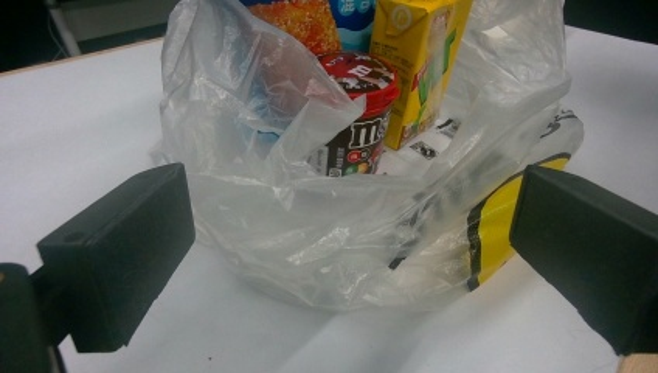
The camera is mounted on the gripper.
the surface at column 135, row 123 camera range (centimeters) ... 29
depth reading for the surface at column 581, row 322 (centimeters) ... 18
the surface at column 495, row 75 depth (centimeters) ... 28
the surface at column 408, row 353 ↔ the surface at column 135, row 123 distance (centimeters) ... 27
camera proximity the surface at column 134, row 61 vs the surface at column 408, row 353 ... surface at column 408, row 353
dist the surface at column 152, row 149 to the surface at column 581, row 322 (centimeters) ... 30
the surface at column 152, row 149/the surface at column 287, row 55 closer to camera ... surface at column 287, row 55
